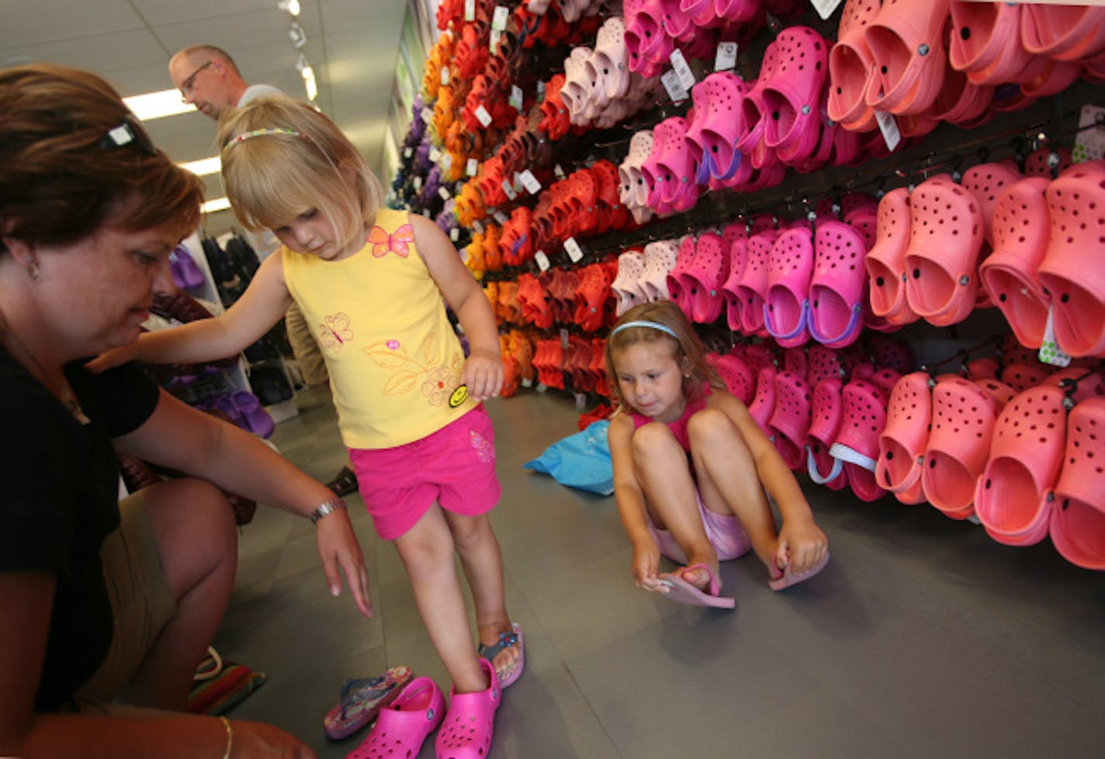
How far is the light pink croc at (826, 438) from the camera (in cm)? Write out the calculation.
Opposite edges: (824, 378), (825, 484)
Real size ≈ 30.0 cm
Apparent size = √((825 − 824)² + (484 − 378)²) = 106 px
Focal length ≈ 610 px
Distance = focal length × real size ÷ apparent size = 610 × 30.0 ÷ 106 = 172.6 cm
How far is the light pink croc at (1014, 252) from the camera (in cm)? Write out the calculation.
Opposite edges: (1027, 177), (1024, 347)
Real size ≈ 31.4 cm
Apparent size = √((1027 − 1024)² + (347 − 177)²) = 170 px
Distance = focal length × real size ÷ apparent size = 610 × 31.4 ÷ 170 = 112.7 cm
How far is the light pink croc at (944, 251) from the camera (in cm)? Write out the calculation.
Opposite edges: (951, 179), (938, 327)
Real size ≈ 30.5 cm
Apparent size = √((951 − 938)² + (327 − 179)²) = 149 px
Distance = focal length × real size ÷ apparent size = 610 × 30.5 ÷ 149 = 124.9 cm
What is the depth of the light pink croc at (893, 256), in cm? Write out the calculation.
Opposite edges: (886, 193), (895, 326)
Real size ≈ 29.7 cm
Apparent size = √((895 − 886)² + (326 − 193)²) = 133 px
Distance = focal length × real size ÷ apparent size = 610 × 29.7 ÷ 133 = 136.2 cm
